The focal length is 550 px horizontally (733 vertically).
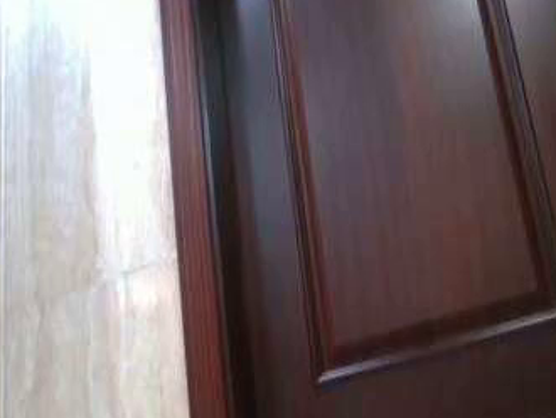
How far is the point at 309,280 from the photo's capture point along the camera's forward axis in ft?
3.400

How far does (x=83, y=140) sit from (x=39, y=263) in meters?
0.207

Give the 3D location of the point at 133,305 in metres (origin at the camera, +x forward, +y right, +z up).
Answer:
(1.029, -0.266, -0.136)

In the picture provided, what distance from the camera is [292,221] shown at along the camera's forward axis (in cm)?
107.6

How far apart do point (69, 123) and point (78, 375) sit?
0.404 meters

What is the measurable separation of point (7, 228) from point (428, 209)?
0.851 metres

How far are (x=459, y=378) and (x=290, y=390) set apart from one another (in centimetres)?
30.1

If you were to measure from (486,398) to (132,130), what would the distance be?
0.775 m

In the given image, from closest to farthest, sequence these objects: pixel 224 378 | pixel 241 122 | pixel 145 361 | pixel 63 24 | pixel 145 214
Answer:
pixel 224 378 < pixel 145 361 < pixel 145 214 < pixel 241 122 < pixel 63 24

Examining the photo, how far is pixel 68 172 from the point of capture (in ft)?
3.803

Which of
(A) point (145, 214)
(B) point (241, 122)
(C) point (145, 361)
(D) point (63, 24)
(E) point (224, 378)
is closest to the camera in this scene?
(E) point (224, 378)

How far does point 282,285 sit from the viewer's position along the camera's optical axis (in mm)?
1050

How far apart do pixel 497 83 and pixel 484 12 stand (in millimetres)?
117

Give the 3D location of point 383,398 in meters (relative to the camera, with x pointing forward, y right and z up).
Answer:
(0.938, 0.186, -0.250)

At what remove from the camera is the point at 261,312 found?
1.047 metres

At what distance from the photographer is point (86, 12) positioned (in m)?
1.260

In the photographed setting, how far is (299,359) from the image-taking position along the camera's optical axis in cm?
100.3

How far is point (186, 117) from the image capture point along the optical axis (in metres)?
1.078

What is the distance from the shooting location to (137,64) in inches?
46.37

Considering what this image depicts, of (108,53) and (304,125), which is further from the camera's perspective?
(108,53)

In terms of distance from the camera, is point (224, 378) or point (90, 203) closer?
point (224, 378)

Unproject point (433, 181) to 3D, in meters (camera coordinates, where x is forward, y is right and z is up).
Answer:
(1.009, 0.291, 0.039)

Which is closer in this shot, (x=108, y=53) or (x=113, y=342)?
(x=113, y=342)
